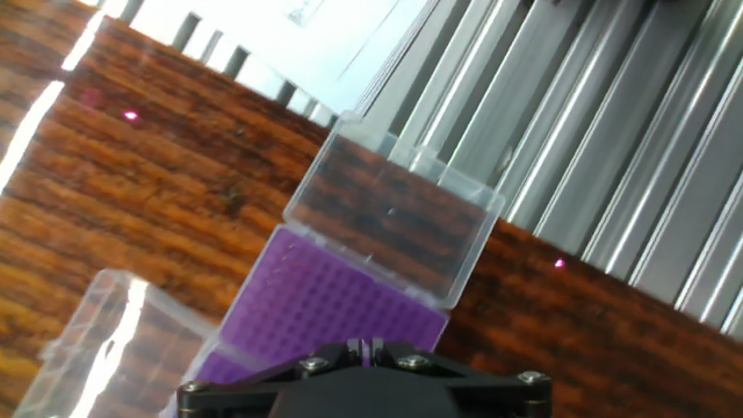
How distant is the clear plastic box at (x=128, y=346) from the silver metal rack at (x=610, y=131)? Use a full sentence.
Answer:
The estimated distance from the clear plastic box at (x=128, y=346) to the silver metal rack at (x=610, y=131) is 36.7 centimeters.
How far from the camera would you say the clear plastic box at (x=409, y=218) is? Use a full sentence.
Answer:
The camera is separated from the clear plastic box at (x=409, y=218) by 36.7 centimeters.
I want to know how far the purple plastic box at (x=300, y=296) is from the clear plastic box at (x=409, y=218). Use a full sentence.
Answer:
The straight-line distance between the purple plastic box at (x=300, y=296) and the clear plastic box at (x=409, y=218) is 9.6 centimeters.
